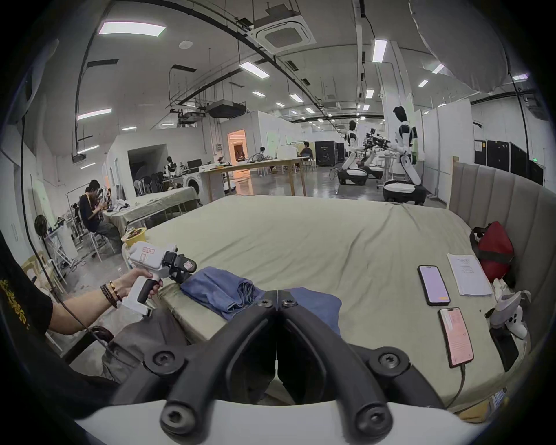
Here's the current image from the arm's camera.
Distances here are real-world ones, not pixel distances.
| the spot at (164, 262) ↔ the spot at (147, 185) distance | 725.5 cm. |
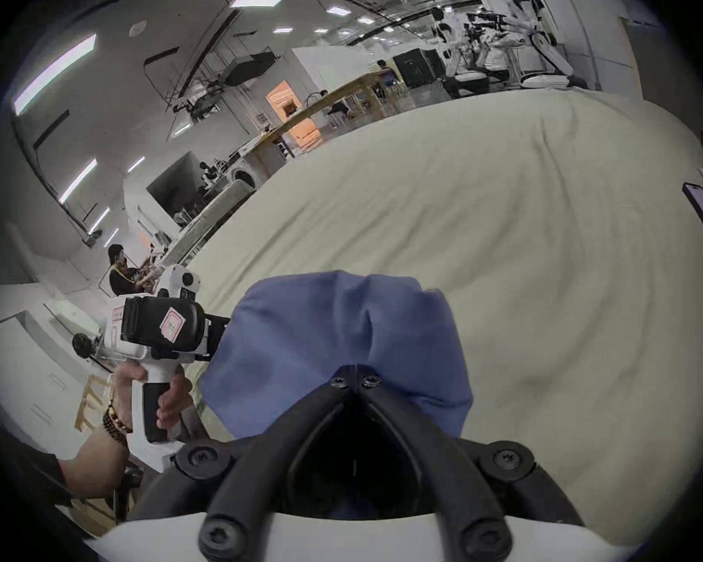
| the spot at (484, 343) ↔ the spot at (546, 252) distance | 9.4 cm. |
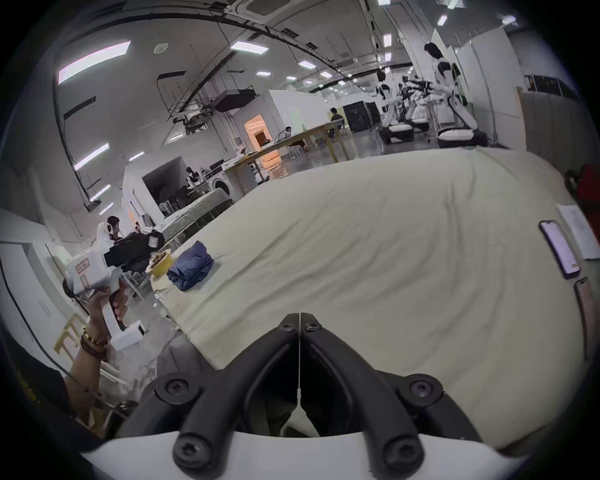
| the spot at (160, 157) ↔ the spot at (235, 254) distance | 759.2 cm. |
